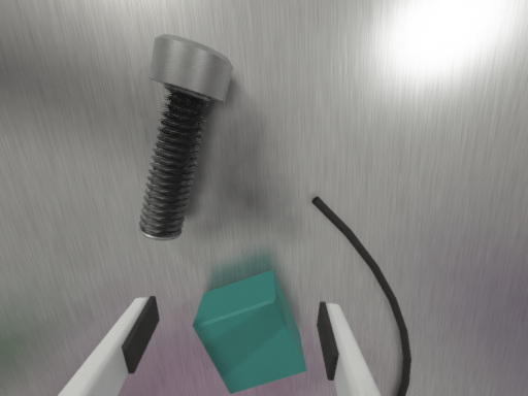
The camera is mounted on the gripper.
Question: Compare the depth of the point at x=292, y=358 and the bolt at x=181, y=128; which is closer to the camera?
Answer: The bolt at x=181, y=128.

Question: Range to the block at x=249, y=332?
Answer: 127mm.

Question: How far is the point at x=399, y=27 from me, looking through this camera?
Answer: 116mm.

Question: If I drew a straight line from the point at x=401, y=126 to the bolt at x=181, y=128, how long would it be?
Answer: 105mm.

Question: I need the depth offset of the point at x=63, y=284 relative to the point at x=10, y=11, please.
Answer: 37mm.

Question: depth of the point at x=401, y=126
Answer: 128mm.

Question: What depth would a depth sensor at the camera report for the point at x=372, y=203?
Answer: 139mm.

